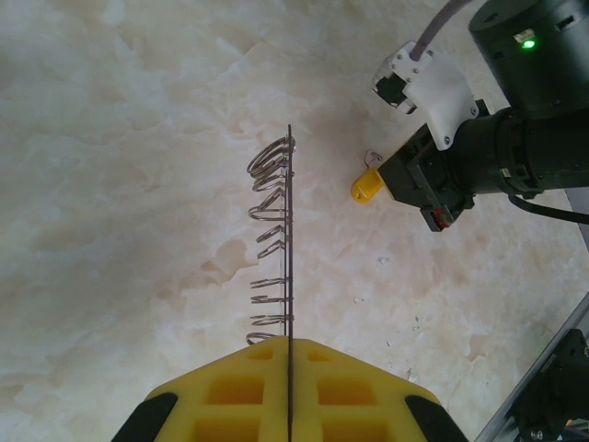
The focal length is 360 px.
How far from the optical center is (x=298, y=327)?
29.7 centimetres

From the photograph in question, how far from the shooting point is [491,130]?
0.783ft

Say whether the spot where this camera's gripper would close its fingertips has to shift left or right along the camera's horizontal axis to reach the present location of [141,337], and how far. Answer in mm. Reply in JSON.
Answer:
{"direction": "left", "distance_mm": 98}

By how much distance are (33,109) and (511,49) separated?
27.9cm

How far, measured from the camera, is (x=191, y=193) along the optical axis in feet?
0.895

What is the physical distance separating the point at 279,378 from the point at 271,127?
0.276m

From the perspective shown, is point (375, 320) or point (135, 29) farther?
point (375, 320)

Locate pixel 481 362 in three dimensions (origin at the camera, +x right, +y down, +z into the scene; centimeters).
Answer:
(21.9, 15.6, 40.5)

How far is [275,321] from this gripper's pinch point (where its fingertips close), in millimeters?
199

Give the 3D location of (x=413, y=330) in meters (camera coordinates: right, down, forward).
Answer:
(0.126, 0.106, 0.361)

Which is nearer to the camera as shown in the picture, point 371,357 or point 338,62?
point 371,357

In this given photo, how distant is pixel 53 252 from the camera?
0.221m

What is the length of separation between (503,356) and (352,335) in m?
0.233

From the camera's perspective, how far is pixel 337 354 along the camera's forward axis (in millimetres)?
81

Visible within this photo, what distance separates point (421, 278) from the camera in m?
0.380

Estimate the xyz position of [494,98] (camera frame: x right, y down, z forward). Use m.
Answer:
(0.307, -0.186, 0.533)

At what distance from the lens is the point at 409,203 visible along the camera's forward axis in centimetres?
32.2

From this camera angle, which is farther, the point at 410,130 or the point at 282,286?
the point at 410,130

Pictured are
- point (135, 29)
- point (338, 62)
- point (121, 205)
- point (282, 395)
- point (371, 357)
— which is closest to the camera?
point (282, 395)

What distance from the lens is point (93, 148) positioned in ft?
0.799

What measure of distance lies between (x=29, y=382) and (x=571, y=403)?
0.550 m

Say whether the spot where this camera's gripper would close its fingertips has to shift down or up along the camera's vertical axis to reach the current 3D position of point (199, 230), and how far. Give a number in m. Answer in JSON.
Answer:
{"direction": "up", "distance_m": 0.029}

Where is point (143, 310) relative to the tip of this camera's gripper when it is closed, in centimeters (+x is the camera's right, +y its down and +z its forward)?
(-9.8, 2.4, 14.7)

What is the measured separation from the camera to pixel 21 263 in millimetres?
212

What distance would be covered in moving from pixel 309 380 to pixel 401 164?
0.845ft

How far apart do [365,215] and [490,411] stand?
0.266 m

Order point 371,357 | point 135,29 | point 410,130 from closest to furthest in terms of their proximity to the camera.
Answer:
1. point 135,29
2. point 371,357
3. point 410,130
